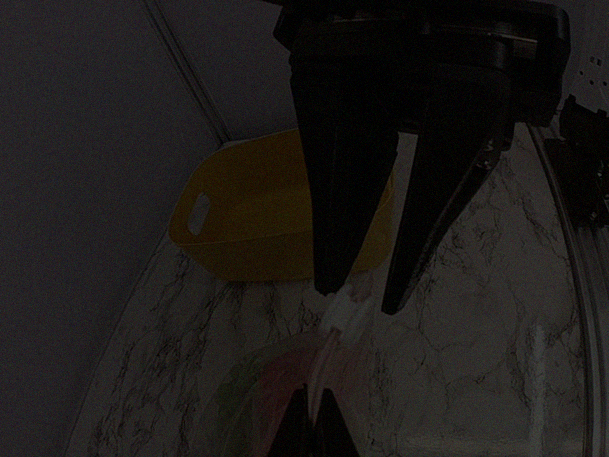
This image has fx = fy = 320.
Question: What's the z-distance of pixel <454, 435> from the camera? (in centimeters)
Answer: 26.3cm.

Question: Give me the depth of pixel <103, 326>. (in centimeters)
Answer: 49.5cm.

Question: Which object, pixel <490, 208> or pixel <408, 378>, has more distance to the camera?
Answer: Pixel <490, 208>.

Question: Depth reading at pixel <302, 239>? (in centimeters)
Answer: 35.2cm.

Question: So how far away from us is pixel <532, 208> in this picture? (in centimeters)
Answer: 39.6cm.

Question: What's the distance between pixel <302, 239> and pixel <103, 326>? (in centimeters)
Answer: 43.4cm.

